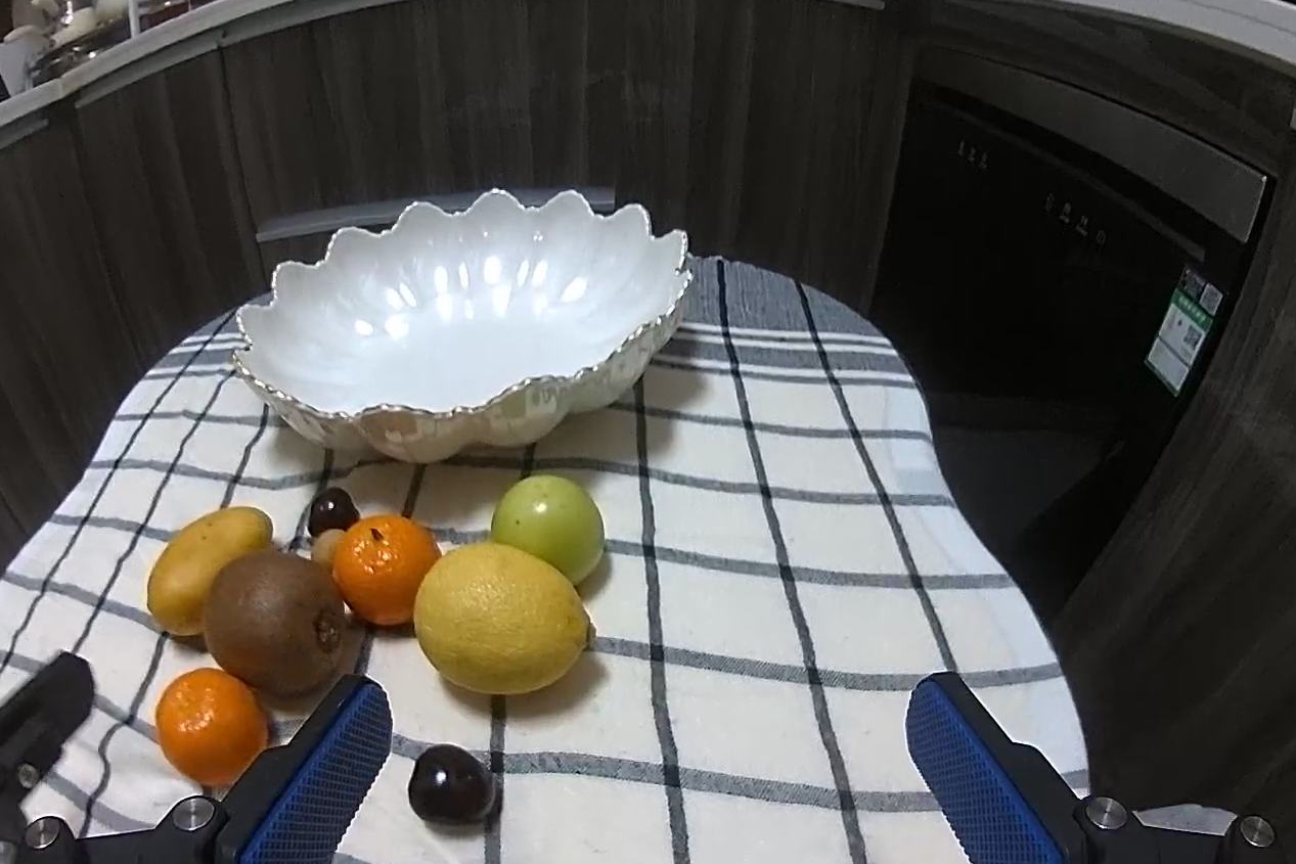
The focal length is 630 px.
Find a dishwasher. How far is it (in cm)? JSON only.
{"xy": [1067, 244], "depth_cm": 42.8}
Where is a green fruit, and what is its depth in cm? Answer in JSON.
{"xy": [544, 516], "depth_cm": 24.5}
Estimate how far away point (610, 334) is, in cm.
40.0
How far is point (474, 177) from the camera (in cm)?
79.7
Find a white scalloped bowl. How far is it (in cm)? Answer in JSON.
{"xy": [487, 323], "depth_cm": 42.9}
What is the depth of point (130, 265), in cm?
79.2
